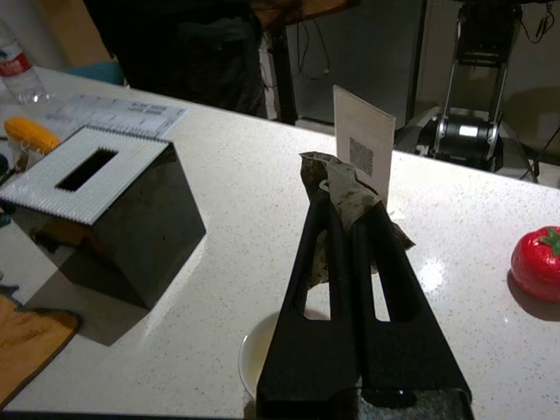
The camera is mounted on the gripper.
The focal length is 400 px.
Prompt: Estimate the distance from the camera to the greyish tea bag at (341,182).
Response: From the lens, the greyish tea bag at (341,182) is about 4.4 in away.

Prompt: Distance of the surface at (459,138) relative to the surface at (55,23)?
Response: The distance of the surface at (55,23) from the surface at (459,138) is about 94.2 in.

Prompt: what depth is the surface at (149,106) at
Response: The surface at (149,106) appears at a camera distance of 31.7 in.

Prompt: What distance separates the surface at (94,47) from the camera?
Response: Measured from the camera, the surface at (94,47) is 96.8 in away.

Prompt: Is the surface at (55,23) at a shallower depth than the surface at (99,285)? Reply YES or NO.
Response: NO

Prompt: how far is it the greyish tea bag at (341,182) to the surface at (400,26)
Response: In the real scene, the greyish tea bag at (341,182) and the surface at (400,26) are separated by 65.2 in, point to point.

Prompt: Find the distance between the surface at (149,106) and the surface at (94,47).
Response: The surface at (94,47) lies at a distance from the surface at (149,106) of about 79.1 in.

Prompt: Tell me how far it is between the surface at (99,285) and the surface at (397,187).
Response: A straight line from the surface at (99,285) to the surface at (397,187) would be 16.3 in long.

